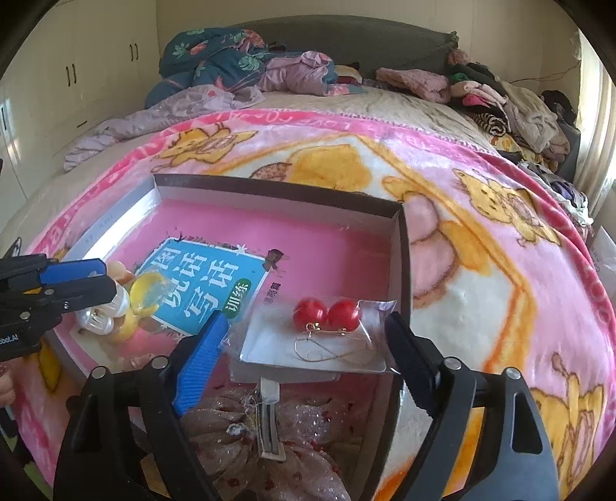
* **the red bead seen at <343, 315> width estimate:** 1.6 centimeters
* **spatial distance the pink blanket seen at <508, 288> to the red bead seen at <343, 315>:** 19.3 centimeters
